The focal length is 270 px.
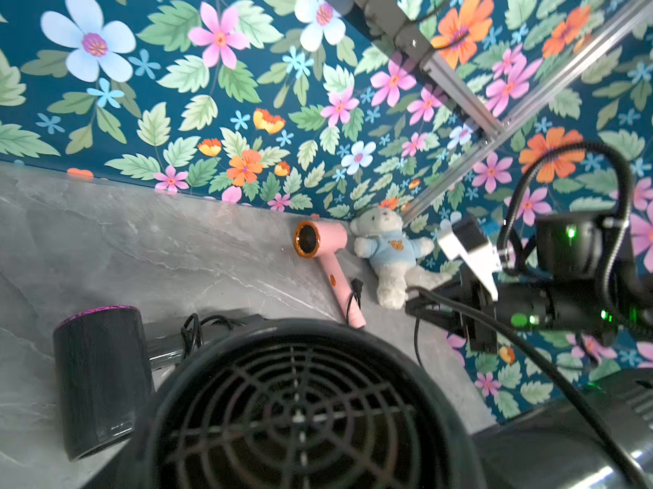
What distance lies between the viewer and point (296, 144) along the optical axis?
0.538 metres

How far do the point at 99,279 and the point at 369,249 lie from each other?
556 millimetres

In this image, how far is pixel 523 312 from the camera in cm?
32.4

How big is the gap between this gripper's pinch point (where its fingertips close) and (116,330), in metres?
0.254

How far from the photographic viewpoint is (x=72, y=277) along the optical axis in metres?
0.309

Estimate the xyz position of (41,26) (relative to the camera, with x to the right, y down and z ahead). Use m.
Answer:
(-0.306, -0.220, 0.269)

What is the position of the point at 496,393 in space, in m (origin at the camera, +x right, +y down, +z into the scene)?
(0.451, 0.374, 0.773)

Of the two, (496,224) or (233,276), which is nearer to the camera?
(233,276)

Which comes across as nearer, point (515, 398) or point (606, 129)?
point (606, 129)

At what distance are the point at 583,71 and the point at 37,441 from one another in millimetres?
1093

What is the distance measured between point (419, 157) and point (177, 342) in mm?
684

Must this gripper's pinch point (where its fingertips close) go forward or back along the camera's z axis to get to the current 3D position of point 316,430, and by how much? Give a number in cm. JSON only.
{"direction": "back", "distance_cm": 3.2}

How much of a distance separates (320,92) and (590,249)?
414 millimetres

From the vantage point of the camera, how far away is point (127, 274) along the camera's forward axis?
35.3 cm

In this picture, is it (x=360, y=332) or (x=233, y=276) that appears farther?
(x=233, y=276)

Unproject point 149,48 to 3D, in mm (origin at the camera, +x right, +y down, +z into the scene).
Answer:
(-221, -229, 325)

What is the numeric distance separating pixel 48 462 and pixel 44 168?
357 mm

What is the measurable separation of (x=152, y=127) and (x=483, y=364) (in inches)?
36.80

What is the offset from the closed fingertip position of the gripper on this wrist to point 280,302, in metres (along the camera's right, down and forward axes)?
(-0.078, 0.048, 0.396)

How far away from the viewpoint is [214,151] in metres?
0.468

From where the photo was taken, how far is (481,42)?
1.763 ft

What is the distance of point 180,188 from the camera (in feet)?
1.607

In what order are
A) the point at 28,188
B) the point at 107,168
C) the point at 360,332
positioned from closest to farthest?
the point at 360,332 → the point at 28,188 → the point at 107,168

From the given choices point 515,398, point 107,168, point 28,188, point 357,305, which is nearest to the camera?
point 28,188

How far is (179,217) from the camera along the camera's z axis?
455 mm

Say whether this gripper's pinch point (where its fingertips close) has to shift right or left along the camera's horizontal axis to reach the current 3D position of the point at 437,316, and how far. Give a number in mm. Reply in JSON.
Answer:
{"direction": "right", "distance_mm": 153}

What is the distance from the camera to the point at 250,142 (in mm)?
488
